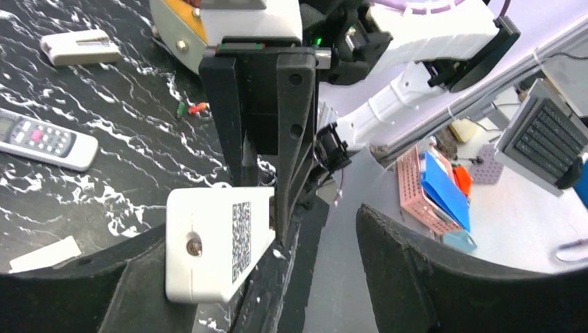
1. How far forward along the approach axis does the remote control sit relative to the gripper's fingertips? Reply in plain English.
Something like 19.4 centimetres.
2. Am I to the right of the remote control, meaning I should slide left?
yes
